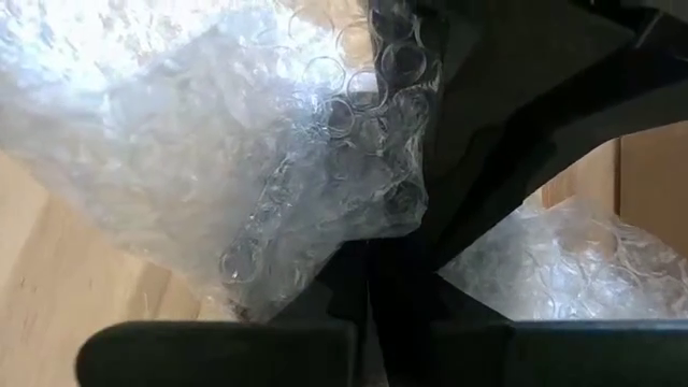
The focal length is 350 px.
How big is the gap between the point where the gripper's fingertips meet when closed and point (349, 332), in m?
0.075

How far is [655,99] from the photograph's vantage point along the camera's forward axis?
44 millimetres

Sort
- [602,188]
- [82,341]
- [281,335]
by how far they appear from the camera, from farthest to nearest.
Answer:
[602,188], [82,341], [281,335]

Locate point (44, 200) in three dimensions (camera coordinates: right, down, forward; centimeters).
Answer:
(-13.0, 0.2, 14.9)

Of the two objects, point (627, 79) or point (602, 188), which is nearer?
point (627, 79)

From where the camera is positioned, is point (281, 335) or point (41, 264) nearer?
point (281, 335)

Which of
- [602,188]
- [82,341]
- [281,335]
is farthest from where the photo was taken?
[602,188]

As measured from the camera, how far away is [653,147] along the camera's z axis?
8.56 inches

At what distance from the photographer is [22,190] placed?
0.486 ft

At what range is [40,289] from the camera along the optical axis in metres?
0.143

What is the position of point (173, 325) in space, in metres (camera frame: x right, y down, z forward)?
(-0.017, 0.013, 0.034)

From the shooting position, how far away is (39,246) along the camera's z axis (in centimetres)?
14.6

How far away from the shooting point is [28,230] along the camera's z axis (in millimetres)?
146

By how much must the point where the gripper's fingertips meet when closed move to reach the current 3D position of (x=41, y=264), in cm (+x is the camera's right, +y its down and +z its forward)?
(-13.8, 1.1, 3.5)

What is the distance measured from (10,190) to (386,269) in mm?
167

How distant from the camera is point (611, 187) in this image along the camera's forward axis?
225 millimetres

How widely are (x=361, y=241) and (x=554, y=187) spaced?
174mm

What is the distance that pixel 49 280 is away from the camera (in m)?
0.144

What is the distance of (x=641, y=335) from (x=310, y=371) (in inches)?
1.34

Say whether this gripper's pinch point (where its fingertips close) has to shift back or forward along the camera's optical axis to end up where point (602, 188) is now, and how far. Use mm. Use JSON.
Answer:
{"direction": "forward", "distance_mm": 114}

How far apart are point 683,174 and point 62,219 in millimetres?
319

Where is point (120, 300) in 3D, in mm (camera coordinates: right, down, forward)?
(-96, 46, 149)

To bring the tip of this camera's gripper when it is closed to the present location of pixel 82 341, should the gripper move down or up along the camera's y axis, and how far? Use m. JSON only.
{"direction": "down", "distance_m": 0.042}

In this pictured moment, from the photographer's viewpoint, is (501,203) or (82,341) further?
(82,341)

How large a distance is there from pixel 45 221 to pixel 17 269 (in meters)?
0.021

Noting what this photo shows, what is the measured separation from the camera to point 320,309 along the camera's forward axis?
0.061 m

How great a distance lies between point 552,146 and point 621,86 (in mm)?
12
